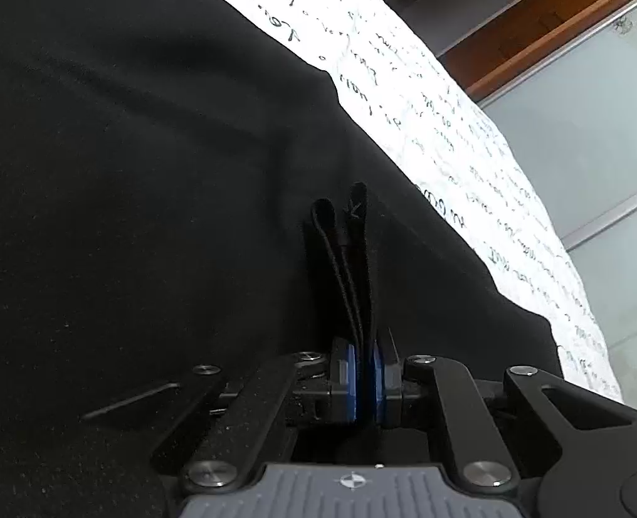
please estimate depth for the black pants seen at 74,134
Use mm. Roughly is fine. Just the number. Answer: 107
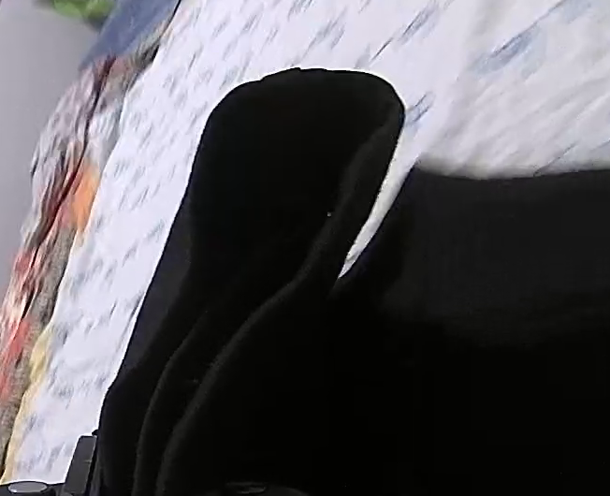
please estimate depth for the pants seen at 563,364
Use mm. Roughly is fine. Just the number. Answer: 171
